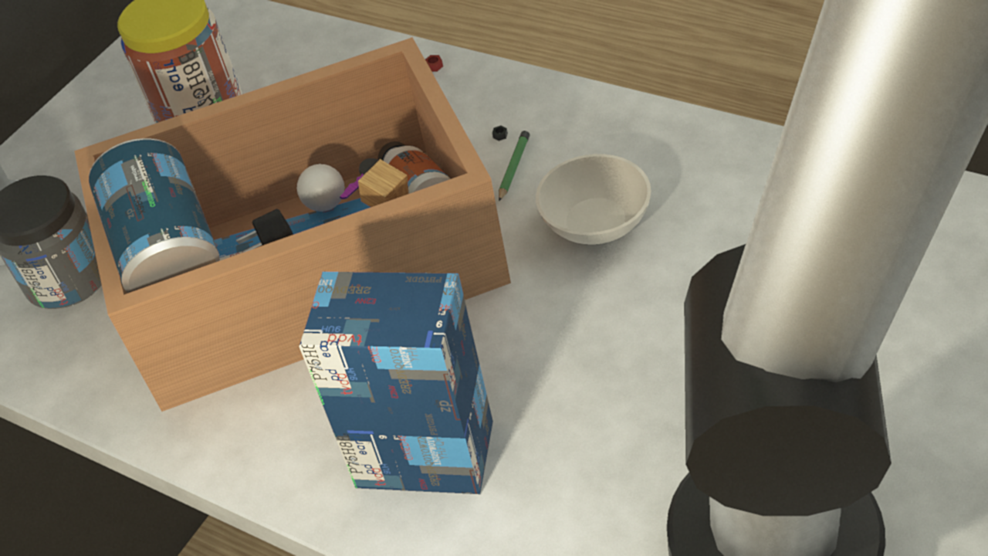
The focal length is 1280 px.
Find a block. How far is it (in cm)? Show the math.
Pixel: (382, 184)
Opposite edges: (359, 189), (403, 173)
Span in pixels = √((403 − 359)² + (189 − 173)²) = 47 px
Actual span ≈ 3.6 cm
Distance = focal length × actual span / span in pixels = 1280 × 3.6 / 47 = 98.0 cm
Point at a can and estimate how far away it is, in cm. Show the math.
Pixel: (150, 213)
Opposite edges: (125, 141), (173, 276)
Span in pixels = √((173 − 125)² + (276 − 141)²) = 143 px
Actual span ≈ 11.4 cm
Distance = focal length × actual span / span in pixels = 1280 × 11.4 / 143 = 102.0 cm
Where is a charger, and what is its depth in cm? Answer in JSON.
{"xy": [268, 229], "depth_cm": 103.0}
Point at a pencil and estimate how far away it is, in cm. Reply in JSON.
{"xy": [513, 164], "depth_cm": 114.6}
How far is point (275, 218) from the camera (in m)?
1.032
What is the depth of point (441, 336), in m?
0.811
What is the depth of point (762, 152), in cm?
112.4
